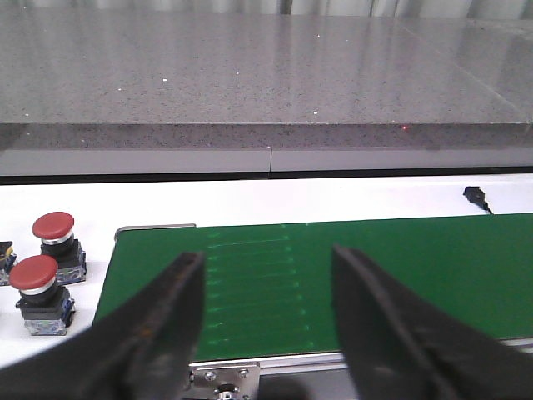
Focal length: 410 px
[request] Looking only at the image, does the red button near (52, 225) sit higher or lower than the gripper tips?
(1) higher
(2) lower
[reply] (1)
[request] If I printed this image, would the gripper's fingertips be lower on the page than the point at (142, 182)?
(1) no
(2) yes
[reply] (2)
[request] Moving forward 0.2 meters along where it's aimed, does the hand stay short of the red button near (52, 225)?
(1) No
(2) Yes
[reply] (2)
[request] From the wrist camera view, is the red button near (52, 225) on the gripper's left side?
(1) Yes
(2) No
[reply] (1)
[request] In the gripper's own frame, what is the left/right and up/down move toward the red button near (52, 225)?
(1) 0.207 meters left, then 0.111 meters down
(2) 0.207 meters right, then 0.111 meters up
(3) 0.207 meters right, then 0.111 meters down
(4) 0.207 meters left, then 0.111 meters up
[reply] (1)
